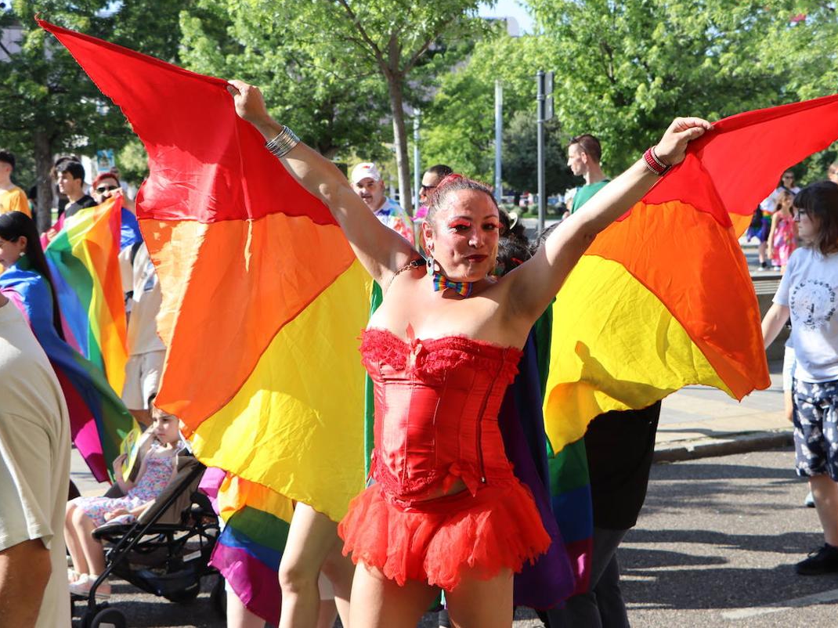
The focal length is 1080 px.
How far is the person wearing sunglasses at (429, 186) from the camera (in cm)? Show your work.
Endpoints: (448, 166), (414, 218)
Physical size: about 37.7 cm
Apparent size = sqrt((448 - 414)^2 + (218 - 166)^2) = 62 px
Depth = focal length * physical size / apparent size = 1080 * 37.7 / 62 = 656.7 cm
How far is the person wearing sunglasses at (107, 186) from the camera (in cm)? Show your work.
Endpoints: (92, 195), (118, 176)
Physical size: about 27.1 cm
Apparent size = sqrt((118 - 92)^2 + (195 - 176)^2) = 32 px
Depth = focal length * physical size / apparent size = 1080 * 27.1 / 32 = 914.6 cm
